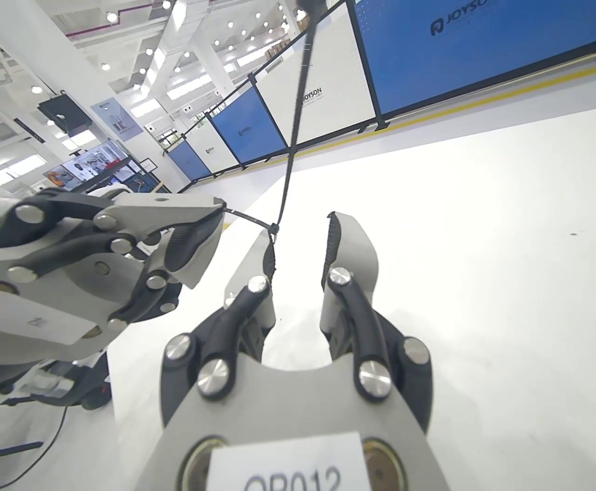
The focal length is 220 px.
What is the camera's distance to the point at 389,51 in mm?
1736

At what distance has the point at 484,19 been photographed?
1356 millimetres

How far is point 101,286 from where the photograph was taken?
0.111 m

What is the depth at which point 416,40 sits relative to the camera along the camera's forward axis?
63.08 inches

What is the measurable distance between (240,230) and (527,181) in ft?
1.546

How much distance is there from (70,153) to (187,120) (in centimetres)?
259.3

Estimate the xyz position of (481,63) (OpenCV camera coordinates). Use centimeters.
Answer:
(127.8, -121.1, 150.6)

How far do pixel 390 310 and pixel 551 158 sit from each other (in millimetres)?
258

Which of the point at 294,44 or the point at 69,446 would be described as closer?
the point at 69,446

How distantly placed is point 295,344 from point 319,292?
2.51 inches

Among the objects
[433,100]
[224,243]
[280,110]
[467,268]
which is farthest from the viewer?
[280,110]

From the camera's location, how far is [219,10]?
5.119 m

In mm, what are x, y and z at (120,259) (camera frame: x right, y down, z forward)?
(-110, 16, 125)

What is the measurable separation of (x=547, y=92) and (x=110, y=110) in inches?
237.83

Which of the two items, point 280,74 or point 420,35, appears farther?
point 280,74

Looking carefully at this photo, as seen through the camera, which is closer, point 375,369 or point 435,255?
point 375,369

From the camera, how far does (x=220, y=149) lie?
3585mm

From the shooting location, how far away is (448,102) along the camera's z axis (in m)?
1.744

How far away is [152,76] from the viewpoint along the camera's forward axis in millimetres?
5180

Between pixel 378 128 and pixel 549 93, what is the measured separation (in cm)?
112.4

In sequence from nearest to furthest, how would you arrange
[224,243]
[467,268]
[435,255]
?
[467,268] → [435,255] → [224,243]

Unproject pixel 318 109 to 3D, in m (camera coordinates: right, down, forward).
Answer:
(0.190, -1.401, 2.391)

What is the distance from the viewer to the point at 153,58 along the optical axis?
5117 millimetres
